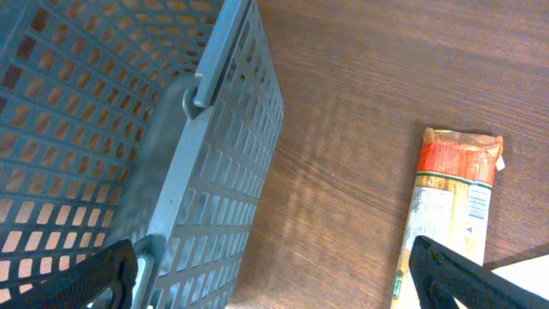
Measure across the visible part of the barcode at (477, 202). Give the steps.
Actual size ≈ 3.6 cm
Endpoints: (475, 217), (480, 187)
Size in pixels = sqrt((480 - 475)^2 + (217 - 187)^2) = 30 px
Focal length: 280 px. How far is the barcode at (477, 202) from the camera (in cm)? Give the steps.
Distance = focal length * actual size / size in pixels = 280 * 3.6 / 30 = 33.6 cm
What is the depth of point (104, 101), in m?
0.381
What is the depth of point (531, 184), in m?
0.344
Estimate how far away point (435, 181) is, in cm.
34.4
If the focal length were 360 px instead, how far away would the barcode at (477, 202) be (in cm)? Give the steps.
Distance = focal length * actual size / size in pixels = 360 * 3.6 / 30 = 43.2 cm
